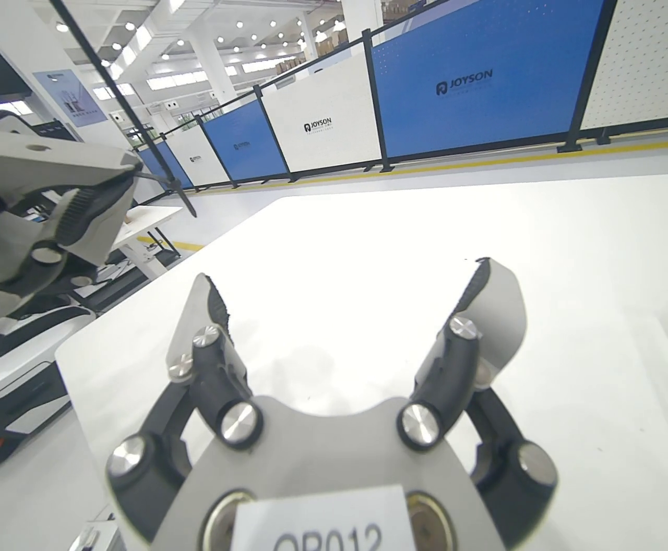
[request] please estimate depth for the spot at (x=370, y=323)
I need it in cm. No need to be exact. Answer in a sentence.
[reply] The depth of the spot at (x=370, y=323) is 26 cm.
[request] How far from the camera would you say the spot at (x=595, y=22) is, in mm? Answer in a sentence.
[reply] From the viewpoint of this photo, the spot at (x=595, y=22) is 1331 mm away.
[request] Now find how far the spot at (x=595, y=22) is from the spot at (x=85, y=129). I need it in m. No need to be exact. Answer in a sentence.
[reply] The estimated distance from the spot at (x=595, y=22) to the spot at (x=85, y=129) is 6.18 m.
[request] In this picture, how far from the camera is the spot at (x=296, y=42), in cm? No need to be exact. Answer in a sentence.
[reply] The spot at (x=296, y=42) is at a depth of 533 cm.
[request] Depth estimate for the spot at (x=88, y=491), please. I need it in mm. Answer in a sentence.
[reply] The estimated depth of the spot at (x=88, y=491) from the camera is 865 mm.
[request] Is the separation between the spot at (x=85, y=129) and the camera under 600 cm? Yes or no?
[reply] Yes
